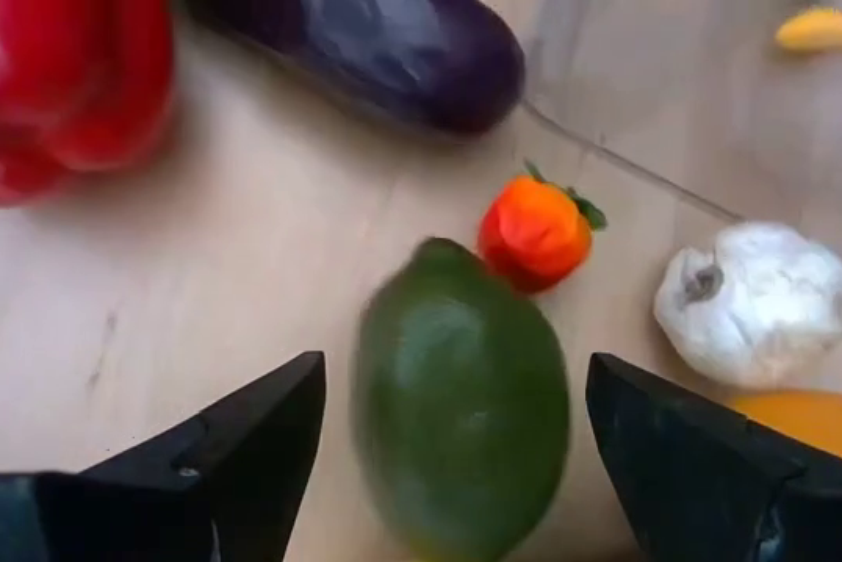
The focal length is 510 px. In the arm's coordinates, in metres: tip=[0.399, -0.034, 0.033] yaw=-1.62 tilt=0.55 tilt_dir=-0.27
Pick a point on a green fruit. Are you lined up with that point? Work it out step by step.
Green fruit: at (460, 407)
Spot straight below the gripper: (461, 375)
Gap right in the image ≈ -0.002 m
Gap up in the image ≈ -0.006 m
Image right, in the arm's axes = (cos(yaw), sin(yaw)) = (cos(-1.62), sin(-1.62)) = (-0.049, -0.999)
Image up, in the arm's axes = (-sin(yaw), cos(yaw)) = (0.999, -0.049)
Move = gap right · image right + gap up · image up = -0.002 · (-0.049, -0.999) + (-0.006) · (0.999, -0.049) = (-0.006, 0.002) m
New position = tip + move = (0.399, -0.034) + (-0.006, 0.002) = (0.393, -0.032) m
Length of the move = √((-0.006)² + 0.002²) = 0.006 m
Lined up (within 0.02 m)? 0.006 < 0.02, so yes
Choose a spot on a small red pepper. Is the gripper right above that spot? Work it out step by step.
Small red pepper: at (540, 219)
Spot straight below the gripper: (461, 375)
Gap right in the image ≈ 0.024 m
Gap up in the image ≈ 0.040 m
Image right, in the arm's axes = (cos(yaw), sin(yaw)) = (cos(-1.62), sin(-1.62)) = (-0.049, -0.999)
Image up, in the arm's axes = (-sin(yaw), cos(yaw)) = (0.999, -0.049)
Move = gap right · image right + gap up · image up = 0.024 · (-0.049, -0.999) + 0.040 · (0.999, -0.049) = (0.039, -0.026) m
New position = tip + move = (0.399, -0.034) + (0.039, -0.026) = (0.438, -0.060) m
Length of the move = √(0.039² + (-0.026)²) = 0.047 m
Lined up (within 0.02 m)? 0.047 ≥ 0.02, so no
